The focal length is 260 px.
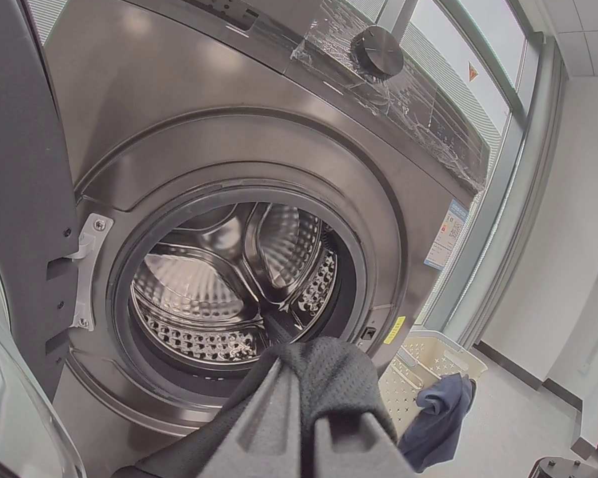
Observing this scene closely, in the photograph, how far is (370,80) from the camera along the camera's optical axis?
0.237m

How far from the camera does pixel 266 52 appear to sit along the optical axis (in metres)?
0.197

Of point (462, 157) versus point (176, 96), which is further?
point (462, 157)

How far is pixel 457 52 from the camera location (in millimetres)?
1192

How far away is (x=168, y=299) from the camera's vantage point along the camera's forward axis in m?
0.531

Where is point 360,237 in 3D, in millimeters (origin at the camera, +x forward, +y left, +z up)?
(319, -76, 2)

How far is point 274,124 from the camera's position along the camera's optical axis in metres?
0.234

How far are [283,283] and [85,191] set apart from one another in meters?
0.526

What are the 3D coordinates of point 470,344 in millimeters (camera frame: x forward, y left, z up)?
(1880, -1438, -915)

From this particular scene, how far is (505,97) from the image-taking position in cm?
150.5

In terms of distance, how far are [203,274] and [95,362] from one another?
1.072ft

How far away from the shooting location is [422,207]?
1.111ft

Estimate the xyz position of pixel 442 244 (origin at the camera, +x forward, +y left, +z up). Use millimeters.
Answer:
(386, -231, -12)

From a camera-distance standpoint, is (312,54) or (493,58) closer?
(312,54)

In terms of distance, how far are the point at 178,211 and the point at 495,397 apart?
6.461ft

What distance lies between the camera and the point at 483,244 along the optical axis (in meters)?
1.732

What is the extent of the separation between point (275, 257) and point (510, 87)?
223.2 cm

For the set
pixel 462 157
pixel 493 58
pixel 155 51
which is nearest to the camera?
pixel 155 51

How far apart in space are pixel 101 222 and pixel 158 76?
14.0 cm

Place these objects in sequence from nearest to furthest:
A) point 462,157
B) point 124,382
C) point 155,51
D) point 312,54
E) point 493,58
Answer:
point 155,51 → point 312,54 → point 124,382 → point 462,157 → point 493,58

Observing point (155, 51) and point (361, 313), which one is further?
point (361, 313)

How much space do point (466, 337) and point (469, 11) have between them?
2377 mm

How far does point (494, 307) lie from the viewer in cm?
186.8
